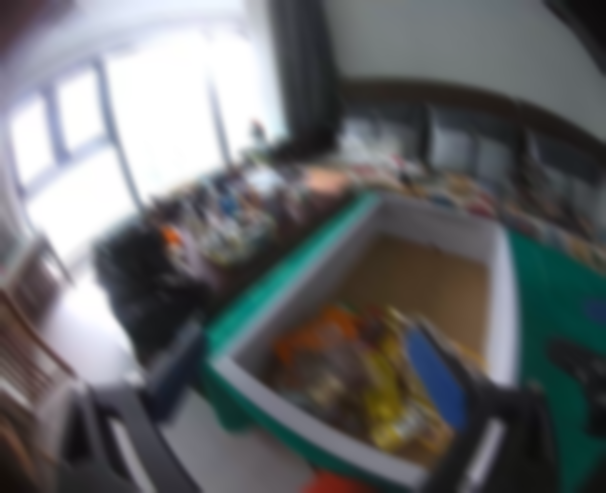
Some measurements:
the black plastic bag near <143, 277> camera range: 46.3 cm.
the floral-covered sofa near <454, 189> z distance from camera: 90.8 cm.
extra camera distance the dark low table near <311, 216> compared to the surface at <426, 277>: 41.2 cm.
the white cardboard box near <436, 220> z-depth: 44.8 cm.
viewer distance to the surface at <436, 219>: 44.7 cm.
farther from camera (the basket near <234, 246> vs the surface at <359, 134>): The surface at <359, 134>.
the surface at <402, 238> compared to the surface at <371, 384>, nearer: The surface at <371, 384>.
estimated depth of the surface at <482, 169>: 94.2 cm.
